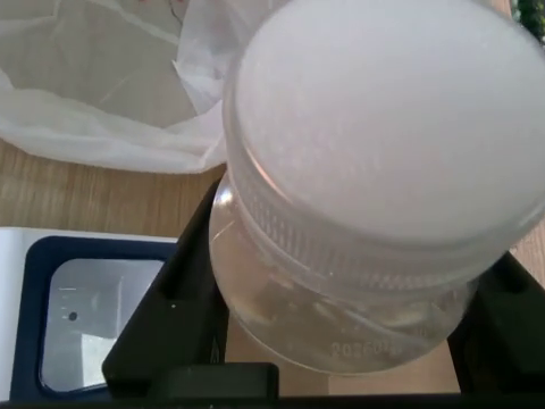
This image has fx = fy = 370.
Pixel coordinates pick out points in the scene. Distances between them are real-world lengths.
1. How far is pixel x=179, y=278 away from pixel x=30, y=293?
131mm
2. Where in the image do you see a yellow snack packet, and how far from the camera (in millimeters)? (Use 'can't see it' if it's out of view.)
can't see it
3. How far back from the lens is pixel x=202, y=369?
65mm
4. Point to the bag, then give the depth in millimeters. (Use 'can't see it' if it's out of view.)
x=80, y=78, 263mm
